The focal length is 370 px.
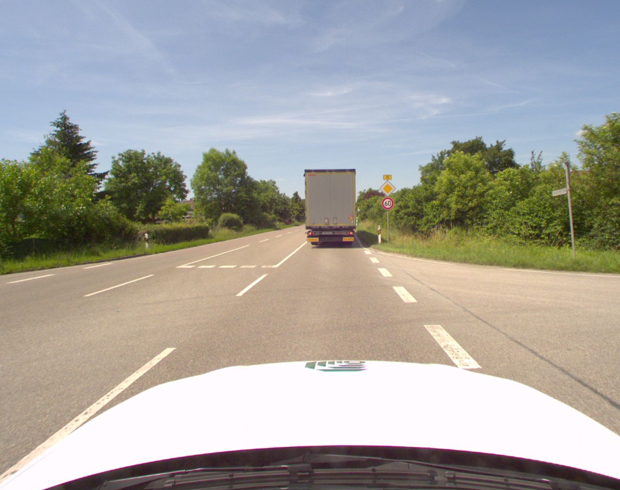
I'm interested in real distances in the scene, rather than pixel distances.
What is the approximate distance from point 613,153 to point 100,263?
19716 mm

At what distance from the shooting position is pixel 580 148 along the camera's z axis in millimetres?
14335

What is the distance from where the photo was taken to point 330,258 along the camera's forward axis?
1393 cm

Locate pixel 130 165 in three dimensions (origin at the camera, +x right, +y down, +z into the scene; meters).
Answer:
(-31.56, -14.07, 66.75)

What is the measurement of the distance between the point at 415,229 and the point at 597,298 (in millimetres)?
20931

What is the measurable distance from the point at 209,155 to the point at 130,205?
27233 mm

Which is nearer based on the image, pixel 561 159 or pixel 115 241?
pixel 561 159

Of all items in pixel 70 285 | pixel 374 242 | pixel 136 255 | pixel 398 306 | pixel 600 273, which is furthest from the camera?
pixel 374 242

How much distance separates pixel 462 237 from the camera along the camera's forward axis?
1936 cm

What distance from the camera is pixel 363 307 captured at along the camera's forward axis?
6.33 meters

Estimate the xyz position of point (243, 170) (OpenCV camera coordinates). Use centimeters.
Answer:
(-874, -985, 4905)

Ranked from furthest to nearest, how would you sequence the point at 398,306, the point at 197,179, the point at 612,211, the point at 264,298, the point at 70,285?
the point at 197,179, the point at 612,211, the point at 70,285, the point at 264,298, the point at 398,306

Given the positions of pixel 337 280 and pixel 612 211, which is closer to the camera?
pixel 337 280

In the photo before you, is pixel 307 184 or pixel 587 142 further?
pixel 307 184

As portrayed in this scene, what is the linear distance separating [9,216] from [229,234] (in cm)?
2132

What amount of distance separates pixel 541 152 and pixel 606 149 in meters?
10.00

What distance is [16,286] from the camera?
999 centimetres

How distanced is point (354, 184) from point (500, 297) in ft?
39.2

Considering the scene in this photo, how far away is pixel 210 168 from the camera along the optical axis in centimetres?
4724

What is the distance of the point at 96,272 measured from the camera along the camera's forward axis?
12.3 meters

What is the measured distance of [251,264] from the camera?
12.7m

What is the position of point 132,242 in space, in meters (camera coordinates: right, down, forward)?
(-10.78, -0.20, 23.45)

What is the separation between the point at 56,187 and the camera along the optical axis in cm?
1743
